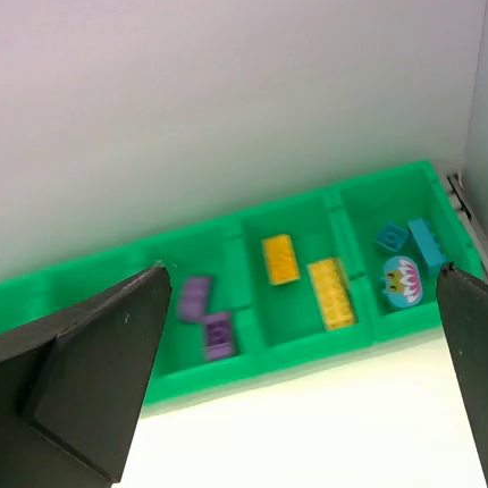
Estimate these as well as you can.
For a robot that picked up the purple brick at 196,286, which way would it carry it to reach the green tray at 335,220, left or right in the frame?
right

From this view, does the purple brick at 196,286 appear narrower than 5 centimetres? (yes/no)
yes

